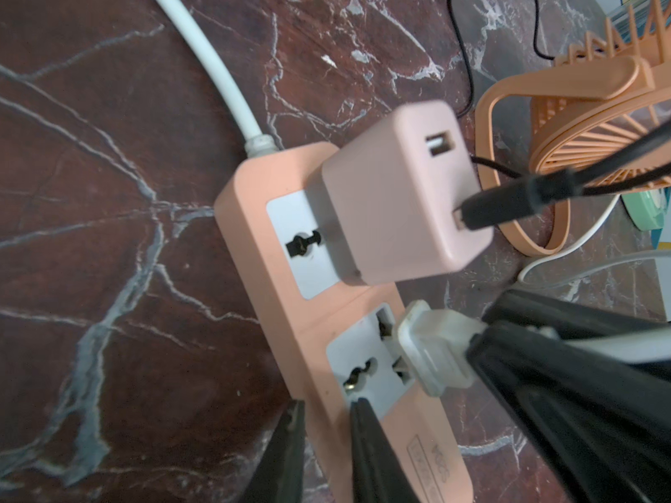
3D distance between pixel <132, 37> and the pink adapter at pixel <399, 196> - 118 mm
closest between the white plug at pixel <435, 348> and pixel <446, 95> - the white plug at pixel <435, 348>
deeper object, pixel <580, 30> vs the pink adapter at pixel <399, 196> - pixel <580, 30>
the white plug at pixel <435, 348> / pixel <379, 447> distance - 32 mm
